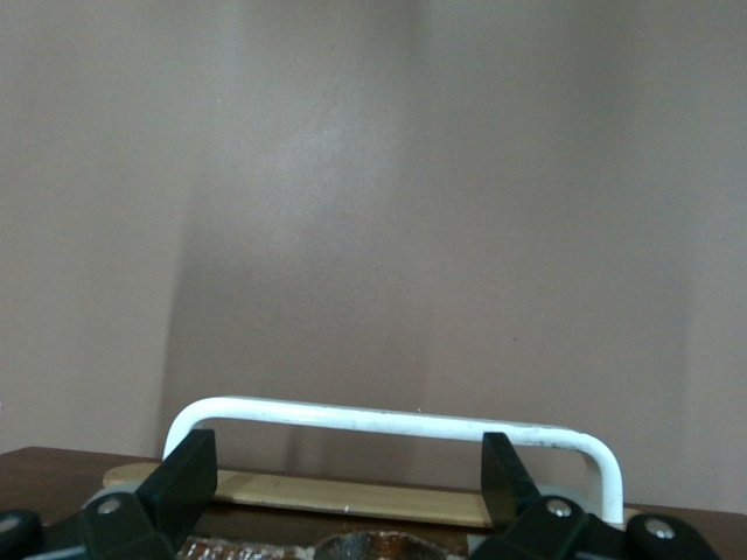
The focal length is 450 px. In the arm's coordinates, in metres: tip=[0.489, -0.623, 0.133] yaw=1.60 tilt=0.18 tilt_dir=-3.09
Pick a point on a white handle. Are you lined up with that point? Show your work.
White handle: pixel (605, 477)
Going straight down, the gripper lands at: (363, 396)
Offset right in the image: about 0.099 m
Offset up in the image: about -0.013 m
Image right, in the arm's axes = (cos(yaw), sin(yaw)) = (cos(1.60), sin(1.60)) = (-0.029, 1.000)
Image up, in the arm's axes = (-sin(yaw), cos(yaw)) = (-1.000, -0.029)
Move = offset right * image right + offset up * image up = 0.099 * (-0.029, 1.000) + (-0.013) * (-1.000, -0.029) = (0.010, 0.099) m
Goal = tip + move = (0.489, -0.623) + (0.010, 0.099) = (0.499, -0.524) m
Length of the move = sqrt(0.010^2 + 0.099^2) = 0.100 m
Lined up (within 0.02 m)? 0.100 >= 0.02, so no
